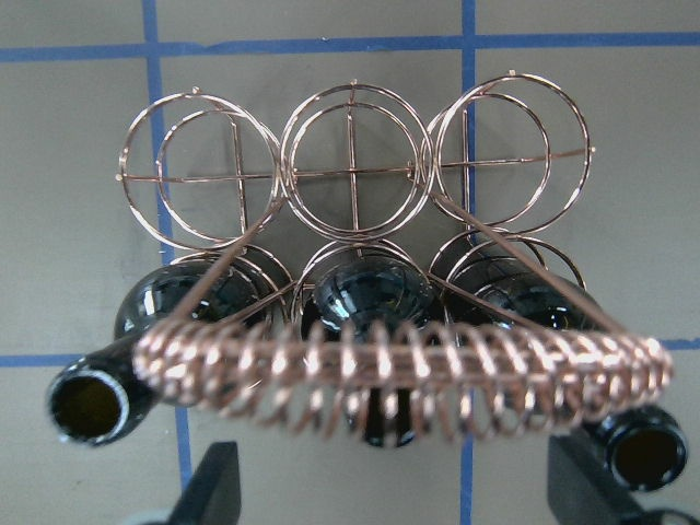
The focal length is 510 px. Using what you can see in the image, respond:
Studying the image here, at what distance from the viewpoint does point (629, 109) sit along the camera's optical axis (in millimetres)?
384

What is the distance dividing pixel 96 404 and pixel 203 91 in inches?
11.27

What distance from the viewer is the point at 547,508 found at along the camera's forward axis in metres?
0.433

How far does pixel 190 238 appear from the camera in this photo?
1.304 ft

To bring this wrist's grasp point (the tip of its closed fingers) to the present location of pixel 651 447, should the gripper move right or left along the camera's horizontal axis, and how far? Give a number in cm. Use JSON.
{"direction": "right", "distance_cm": 7.9}

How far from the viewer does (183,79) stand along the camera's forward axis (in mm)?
378

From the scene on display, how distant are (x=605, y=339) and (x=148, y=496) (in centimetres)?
44.9

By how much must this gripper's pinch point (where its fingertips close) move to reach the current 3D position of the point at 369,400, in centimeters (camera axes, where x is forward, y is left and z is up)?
(5.2, 0.6, 0.1)

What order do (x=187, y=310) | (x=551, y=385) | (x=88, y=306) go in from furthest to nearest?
(x=88, y=306) → (x=187, y=310) → (x=551, y=385)

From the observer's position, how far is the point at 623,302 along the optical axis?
40.7cm

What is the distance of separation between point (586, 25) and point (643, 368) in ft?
1.204

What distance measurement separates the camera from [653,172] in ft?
1.284

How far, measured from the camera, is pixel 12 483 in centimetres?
42.8

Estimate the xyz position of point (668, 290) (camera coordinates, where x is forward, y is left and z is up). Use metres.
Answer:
(0.406, -0.252, -0.025)

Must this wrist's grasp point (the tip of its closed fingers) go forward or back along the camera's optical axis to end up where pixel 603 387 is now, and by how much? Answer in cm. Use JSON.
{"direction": "back", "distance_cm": 7.6}

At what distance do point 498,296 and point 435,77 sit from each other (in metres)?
0.203

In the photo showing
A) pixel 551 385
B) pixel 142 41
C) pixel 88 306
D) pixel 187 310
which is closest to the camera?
pixel 551 385

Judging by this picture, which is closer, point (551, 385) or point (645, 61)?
point (551, 385)

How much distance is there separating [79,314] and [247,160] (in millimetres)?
185

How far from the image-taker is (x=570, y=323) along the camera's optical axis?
22.8cm

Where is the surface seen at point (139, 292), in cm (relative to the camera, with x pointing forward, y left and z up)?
(23.5, 10.1, -1.6)

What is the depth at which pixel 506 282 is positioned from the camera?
0.834ft

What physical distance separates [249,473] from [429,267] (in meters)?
0.230

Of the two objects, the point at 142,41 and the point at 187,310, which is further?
the point at 142,41

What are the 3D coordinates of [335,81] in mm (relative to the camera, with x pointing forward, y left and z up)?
(379, 16, 133)

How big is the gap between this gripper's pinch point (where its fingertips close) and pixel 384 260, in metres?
0.111

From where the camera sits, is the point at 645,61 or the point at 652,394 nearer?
the point at 652,394
